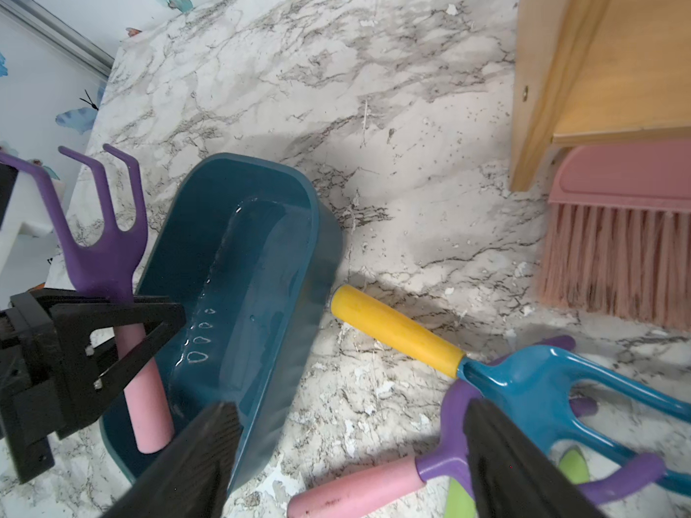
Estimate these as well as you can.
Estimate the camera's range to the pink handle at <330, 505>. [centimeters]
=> 21.9
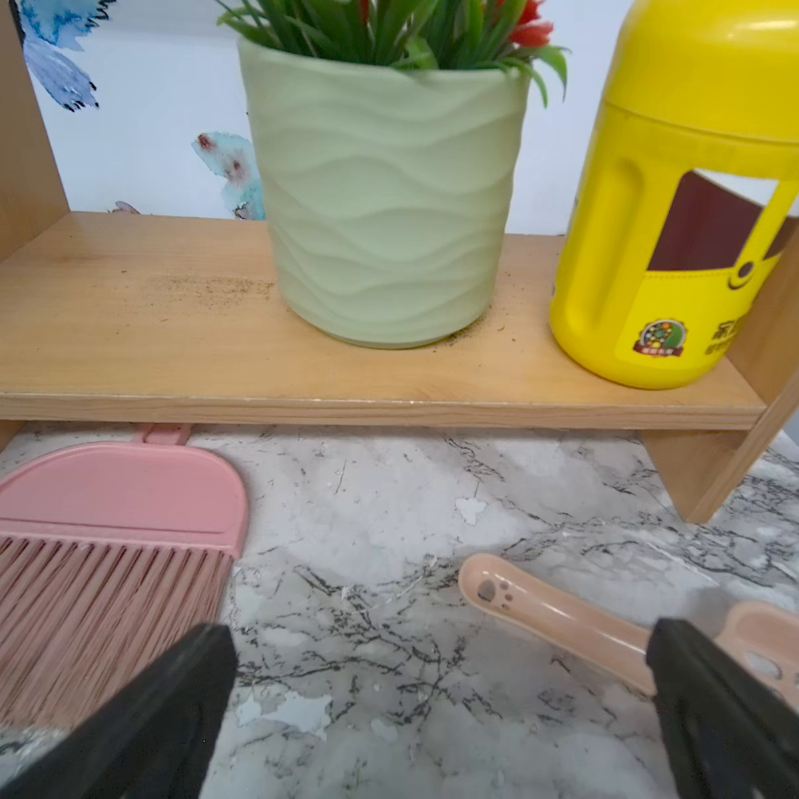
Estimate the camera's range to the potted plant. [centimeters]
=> 12.8
